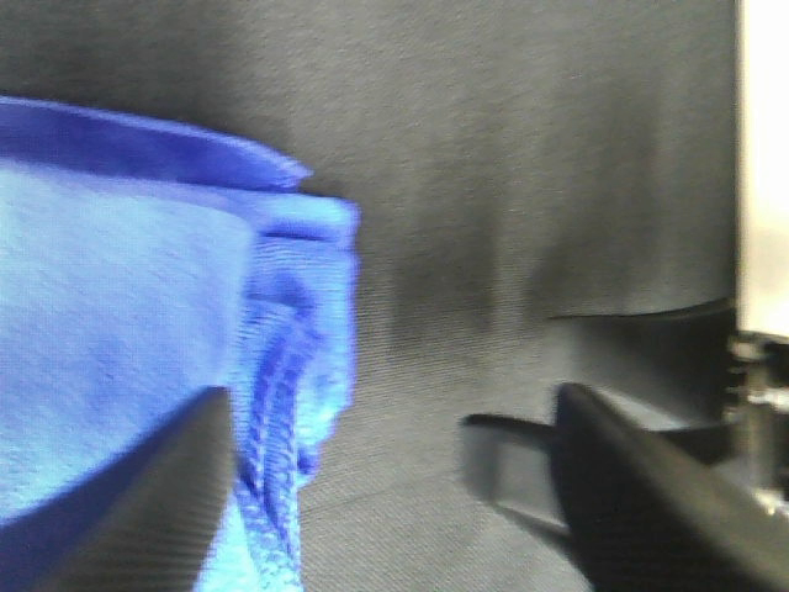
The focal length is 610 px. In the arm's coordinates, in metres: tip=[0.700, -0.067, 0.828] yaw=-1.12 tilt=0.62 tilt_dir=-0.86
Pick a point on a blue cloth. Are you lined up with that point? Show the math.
Blue cloth: pixel (170, 268)
Where the gripper would land if lowered straight down: (225, 318)
Offset right in the image: about -0.015 m
Offset up in the image: about 0.017 m
Image right, in the arm's axes = (cos(yaw), sin(yaw)) = (cos(-1.12), sin(-1.12)) = (0.436, -0.900)
Image up, in the arm's axes = (-sin(yaw), cos(yaw)) = (0.900, 0.436)
Move = offset right * image right + offset up * image up = -0.015 * (0.436, -0.900) + 0.017 * (0.900, 0.436) = (0.009, 0.021) m
Goal = tip + move = (0.700, -0.067) + (0.009, 0.021) = (0.709, -0.046) m
Length of the move = sqrt(0.009^2 + 0.021^2) = 0.023 m
Lined up (within 0.02 m)? 0.023 >= 0.02, so no
